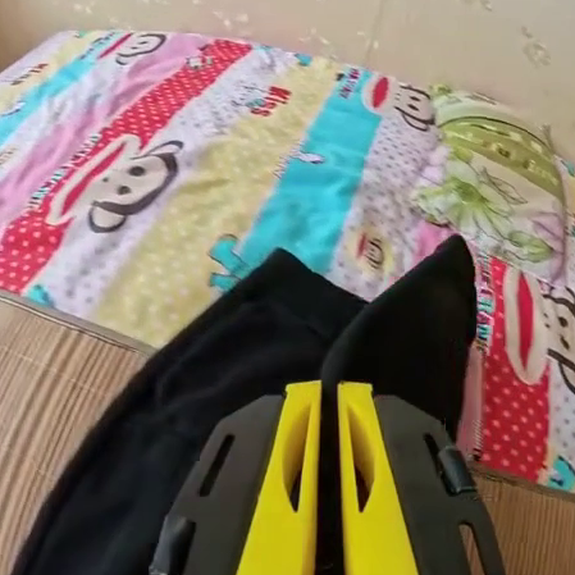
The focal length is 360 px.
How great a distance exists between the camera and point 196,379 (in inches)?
12.28

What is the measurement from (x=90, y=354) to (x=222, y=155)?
32.5 cm

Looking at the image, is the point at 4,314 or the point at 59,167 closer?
the point at 4,314

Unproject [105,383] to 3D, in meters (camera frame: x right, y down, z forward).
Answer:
(-0.174, 0.081, 0.308)

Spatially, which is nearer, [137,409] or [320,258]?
[137,409]

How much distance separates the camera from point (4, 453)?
0.259 m

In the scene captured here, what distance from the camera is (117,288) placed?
369 millimetres

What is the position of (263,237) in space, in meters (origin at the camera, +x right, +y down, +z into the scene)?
(-0.029, -0.059, 0.430)

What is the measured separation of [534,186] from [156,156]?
1.935ft

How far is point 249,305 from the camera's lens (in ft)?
1.187

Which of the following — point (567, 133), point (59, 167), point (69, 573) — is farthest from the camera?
point (567, 133)

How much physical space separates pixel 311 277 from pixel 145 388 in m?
0.203

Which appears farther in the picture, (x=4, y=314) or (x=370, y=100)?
(x=370, y=100)

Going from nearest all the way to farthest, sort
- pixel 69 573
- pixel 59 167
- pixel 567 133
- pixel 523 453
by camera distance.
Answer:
1. pixel 69 573
2. pixel 523 453
3. pixel 59 167
4. pixel 567 133

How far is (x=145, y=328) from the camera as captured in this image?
0.346 meters

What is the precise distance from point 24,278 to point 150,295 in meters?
0.168

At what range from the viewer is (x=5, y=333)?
12.91 inches

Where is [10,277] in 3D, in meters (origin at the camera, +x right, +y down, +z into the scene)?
(-0.332, -0.034, 0.370)

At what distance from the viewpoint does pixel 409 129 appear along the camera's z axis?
630mm

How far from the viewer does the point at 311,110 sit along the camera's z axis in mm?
614

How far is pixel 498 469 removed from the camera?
0.989 feet

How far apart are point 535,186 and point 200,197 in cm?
52.7

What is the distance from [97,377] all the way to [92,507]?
0.397 feet
